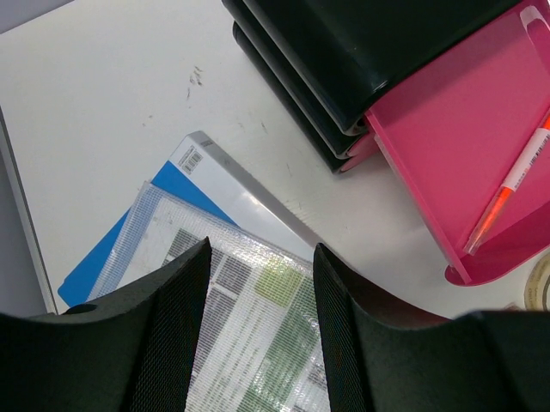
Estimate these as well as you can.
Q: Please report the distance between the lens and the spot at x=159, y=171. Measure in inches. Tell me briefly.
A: 14.7 in from the camera.
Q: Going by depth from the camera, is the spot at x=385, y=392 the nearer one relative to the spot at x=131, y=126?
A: Yes.
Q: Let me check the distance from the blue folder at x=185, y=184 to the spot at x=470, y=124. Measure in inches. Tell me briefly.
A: Roughly 10.7 in.
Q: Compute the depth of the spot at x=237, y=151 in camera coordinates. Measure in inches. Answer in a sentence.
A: It's about 14.9 in away.
